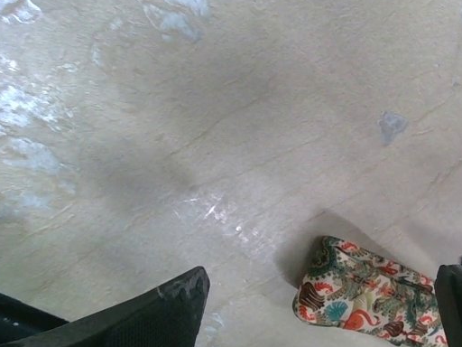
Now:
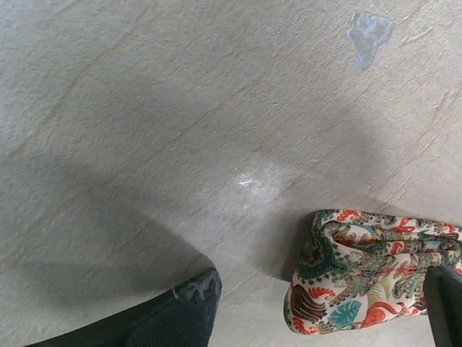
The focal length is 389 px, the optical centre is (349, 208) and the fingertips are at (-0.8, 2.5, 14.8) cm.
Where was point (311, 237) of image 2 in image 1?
[322, 246]
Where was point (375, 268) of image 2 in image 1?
[364, 276]
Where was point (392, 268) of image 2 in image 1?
[376, 284]
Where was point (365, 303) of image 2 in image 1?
[351, 307]
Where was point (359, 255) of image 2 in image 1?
[354, 262]
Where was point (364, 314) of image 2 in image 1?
[348, 315]
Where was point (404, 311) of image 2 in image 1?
[378, 330]
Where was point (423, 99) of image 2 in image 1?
[422, 174]
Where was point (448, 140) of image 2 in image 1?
[438, 207]
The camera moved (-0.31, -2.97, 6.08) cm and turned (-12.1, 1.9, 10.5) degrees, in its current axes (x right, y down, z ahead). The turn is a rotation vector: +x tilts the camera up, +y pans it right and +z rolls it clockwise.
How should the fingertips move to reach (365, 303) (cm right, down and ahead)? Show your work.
In image 1: (351, 307)
Lens distortion: small
Without the rotation = (351, 307) rotated by (12.1, -1.9, -10.5) degrees = (348, 222)
Parallax in y = 222 - 303 = -81 px
Pixels from centre = 222 - 208 = 14 px
Depth = (focal length * move down - pixels from centre * move ahead) / parallax = (389 * (-2.97) - 14 * 6.08) / (-81) = (-1155.33 - 85.12) / (-81) = -1240.45 / (-81) = 15.3 cm
Right of the camera = (x - centre x) * depth / focal length = (365 - 349) * 15.3 / 389 = 0.6 cm
Down from the camera = (y - centre y) * depth / focal length = (303 - 208) * 15.3 / 389 = 3.7 cm
From the fingertips = (right, down, depth) - fingertips = (0.6, 3.7, 15.3) - (-0.8, 2.5, 14.8) = (1.4, 1.2, 0.5) cm
Is that point where the fingertips would close? maybe
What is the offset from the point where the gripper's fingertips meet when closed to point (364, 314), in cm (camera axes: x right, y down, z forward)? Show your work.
In image 1: (348, 315)
Lens distortion: small
Without the rotation = (348, 315) rotated by (12.1, -1.9, -10.5) degrees = (347, 230)
Parallax in y = 230 - 314 = -84 px
Pixels from centre = 230 - 208 = 22 px
Depth = (focal length * move down - pixels from centre * move ahead) / parallax = (389 * (-2.97) - 22 * 6.08) / (-84) = (-1155.33 - 133.76) / (-84) = -1289.09 / (-84) = 15.3 cm
Right of the camera = (x - centre x) * depth / focal length = (364 - 349) * 15.3 / 389 = 0.6 cm
Down from the camera = (y - centre y) * depth / focal length = (314 - 208) * 15.3 / 389 = 4.2 cm
From the fingertips = (right, down, depth) - fingertips = (0.6, 4.2, 15.3) - (-0.8, 2.5, 14.8) = (1.4, 1.7, 0.5) cm
Is that point where the fingertips would close? maybe
